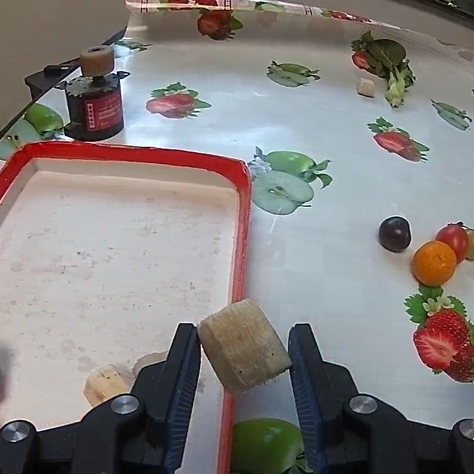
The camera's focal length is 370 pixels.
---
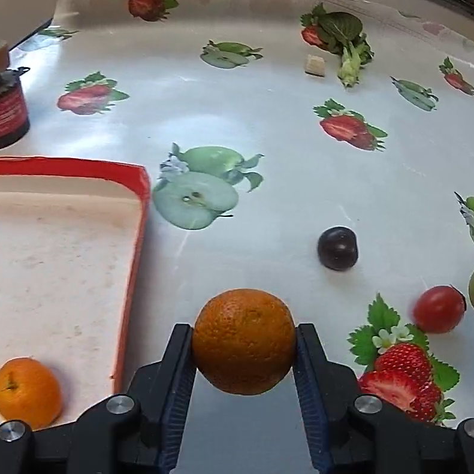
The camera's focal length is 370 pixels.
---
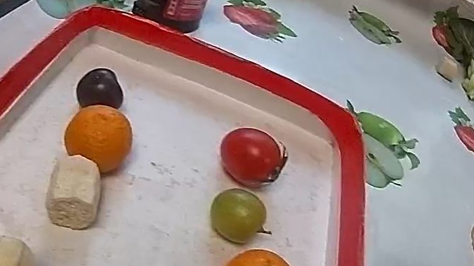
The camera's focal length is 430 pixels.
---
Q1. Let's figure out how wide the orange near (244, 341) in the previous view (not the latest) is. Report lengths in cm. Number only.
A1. 3.2

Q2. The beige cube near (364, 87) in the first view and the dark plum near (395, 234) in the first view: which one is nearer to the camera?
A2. dark plum

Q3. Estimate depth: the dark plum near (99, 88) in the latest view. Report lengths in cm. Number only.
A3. 23.7

